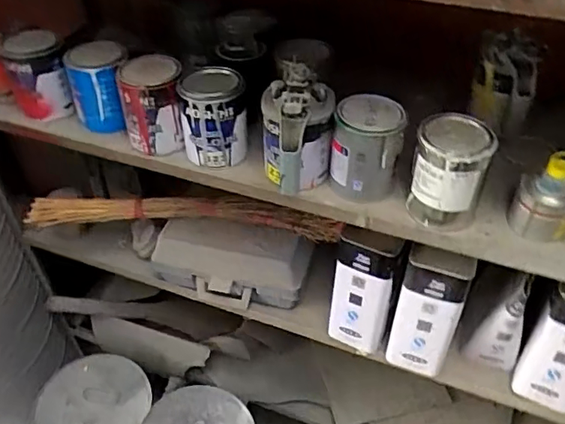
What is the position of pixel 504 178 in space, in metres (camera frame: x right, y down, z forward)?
(0.403, -0.061, 0.940)

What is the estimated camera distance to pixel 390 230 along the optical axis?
0.782m

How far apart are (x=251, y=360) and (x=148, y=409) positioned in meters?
0.287

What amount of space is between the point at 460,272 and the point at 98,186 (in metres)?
0.799

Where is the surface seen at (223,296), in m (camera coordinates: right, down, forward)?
(-0.121, 0.172, 1.068)

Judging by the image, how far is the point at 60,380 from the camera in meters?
1.234

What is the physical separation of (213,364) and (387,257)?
699 mm

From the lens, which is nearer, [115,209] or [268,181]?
[268,181]

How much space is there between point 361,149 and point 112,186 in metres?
0.644

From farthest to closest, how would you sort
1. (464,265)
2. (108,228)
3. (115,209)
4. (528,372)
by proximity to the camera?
(108,228), (115,209), (528,372), (464,265)

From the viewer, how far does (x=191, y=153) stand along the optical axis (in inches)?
33.01

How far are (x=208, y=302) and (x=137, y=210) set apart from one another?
0.798ft

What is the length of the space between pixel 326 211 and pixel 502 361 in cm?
46.2

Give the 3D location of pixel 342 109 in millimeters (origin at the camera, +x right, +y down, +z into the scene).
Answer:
(84, -143, 727)

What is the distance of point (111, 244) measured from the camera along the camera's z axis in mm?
1193

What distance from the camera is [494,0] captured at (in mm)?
510

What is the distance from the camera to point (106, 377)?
1254mm

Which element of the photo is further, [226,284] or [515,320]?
[226,284]

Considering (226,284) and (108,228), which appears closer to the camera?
(226,284)

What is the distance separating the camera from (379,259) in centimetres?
85.0

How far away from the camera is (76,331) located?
145.7 cm

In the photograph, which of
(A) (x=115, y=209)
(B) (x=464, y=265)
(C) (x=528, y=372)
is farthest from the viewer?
(A) (x=115, y=209)

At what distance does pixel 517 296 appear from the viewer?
0.813 metres
